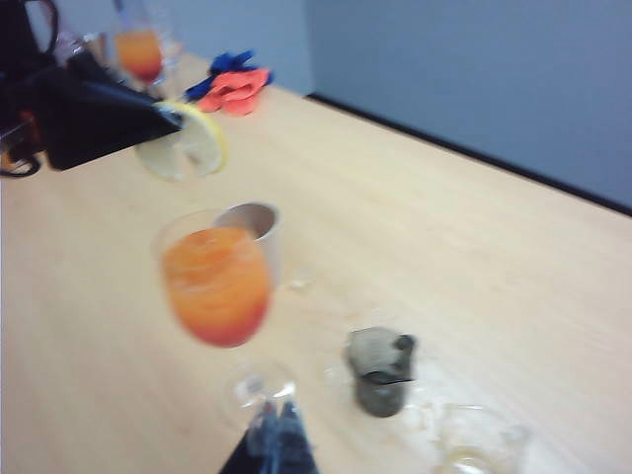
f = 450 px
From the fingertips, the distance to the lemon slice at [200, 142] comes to 239 millimeters.
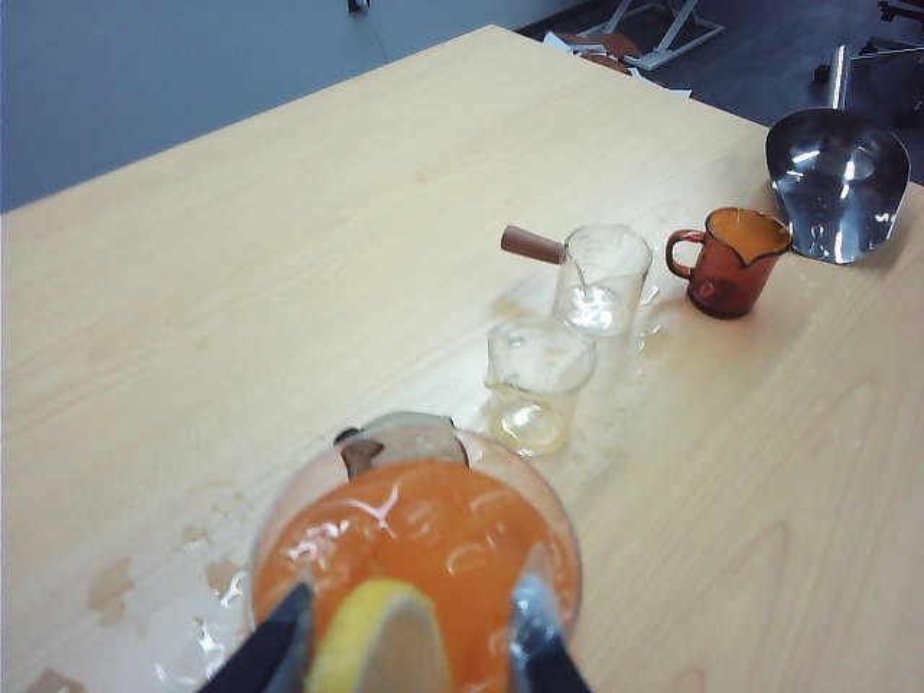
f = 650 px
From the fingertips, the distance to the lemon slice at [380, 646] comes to 8 millimeters.
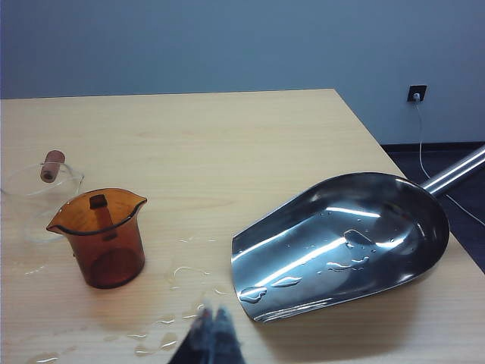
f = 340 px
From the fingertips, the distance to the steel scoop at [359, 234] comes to 206 millimeters.
